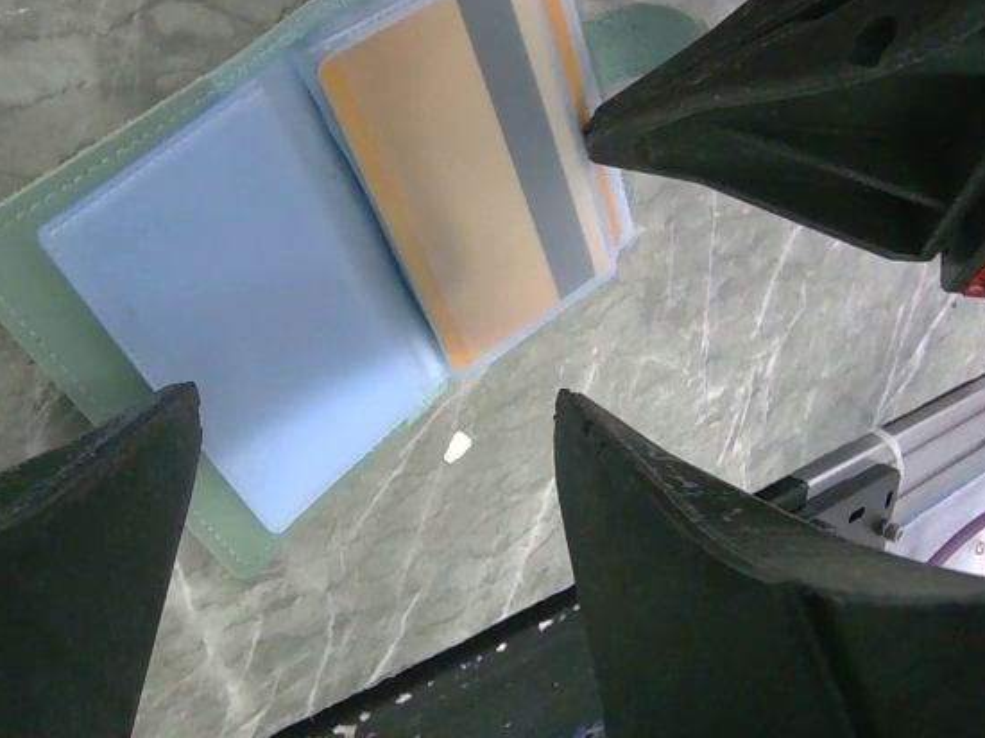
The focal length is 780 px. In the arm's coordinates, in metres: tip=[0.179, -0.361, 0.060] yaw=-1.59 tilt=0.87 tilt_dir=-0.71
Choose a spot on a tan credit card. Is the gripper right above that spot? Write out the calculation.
Tan credit card: at (448, 94)
Spot straight below the gripper: (287, 357)
Error right in the picture ~ 0.035 m
Error up in the picture ~ 0.058 m
Picture right, in the arm's axes = (cos(yaw), sin(yaw)) = (cos(-1.59), sin(-1.59)) = (-0.019, -1.000)
Picture up, in the arm's axes = (-sin(yaw), cos(yaw)) = (1.000, -0.019)
Move = error right * picture right + error up * picture up = 0.035 * (-0.019, -1.000) + 0.058 * (1.000, -0.019) = (0.057, -0.036) m
New position = tip + move = (0.179, -0.361) + (0.057, -0.036) = (0.236, -0.397) m
Length of the move = sqrt(0.057**2 + (-0.036)**2) = 0.067 m
Lined up (within 0.02 m)? 0.067 >= 0.02, so no
